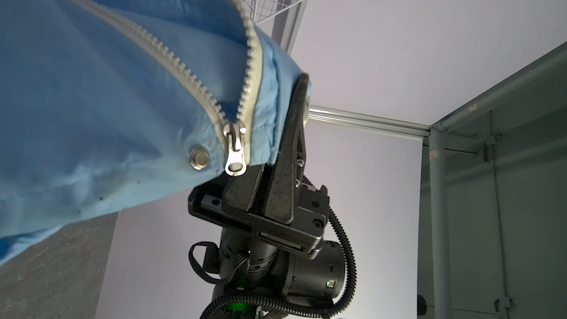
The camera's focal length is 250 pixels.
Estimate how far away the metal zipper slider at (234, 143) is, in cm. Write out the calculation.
Actual span: about 2.4 cm
Opposite edges: (234, 123), (234, 175)
Span in pixels = 175 - 123 = 52 px
Depth = focal length * actual span / span in pixels = 250 * 2.4 / 52 = 11.5 cm
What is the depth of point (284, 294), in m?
0.230
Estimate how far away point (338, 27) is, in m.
0.518
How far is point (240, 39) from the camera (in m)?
0.107
